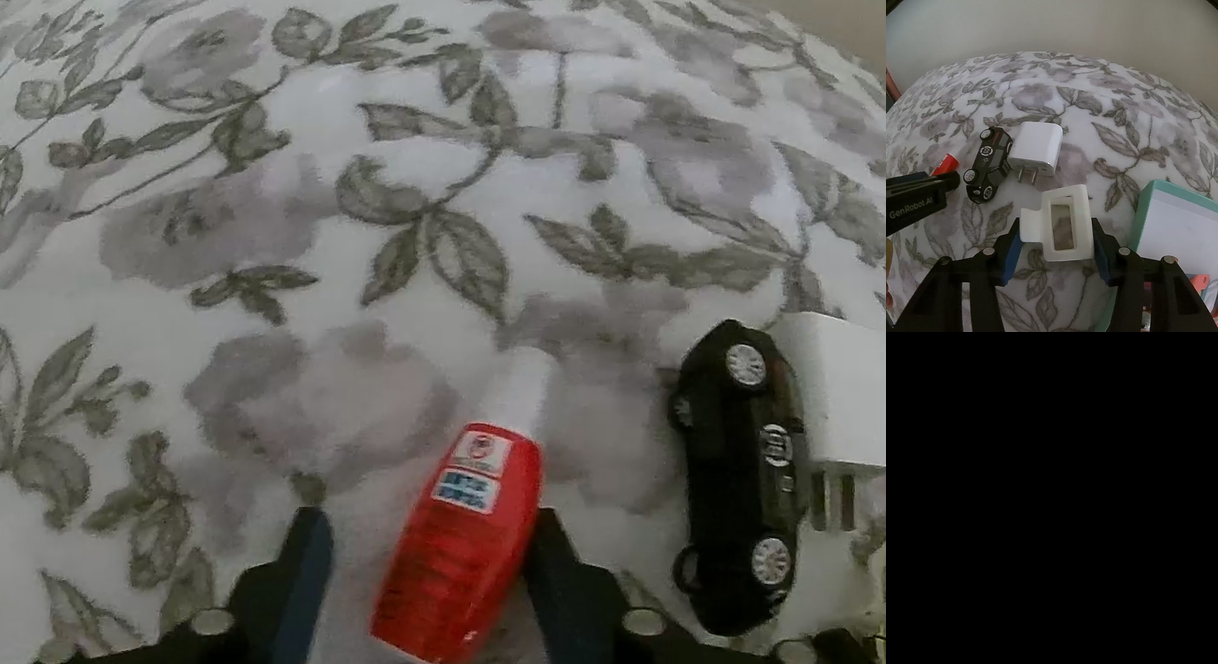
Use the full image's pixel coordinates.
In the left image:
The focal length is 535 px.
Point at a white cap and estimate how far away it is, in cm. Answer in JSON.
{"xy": [521, 393], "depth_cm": 12.2}
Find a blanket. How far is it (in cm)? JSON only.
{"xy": [251, 181], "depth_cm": 15.0}
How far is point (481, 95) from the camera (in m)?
0.172
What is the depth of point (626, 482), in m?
0.127
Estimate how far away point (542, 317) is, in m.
0.142
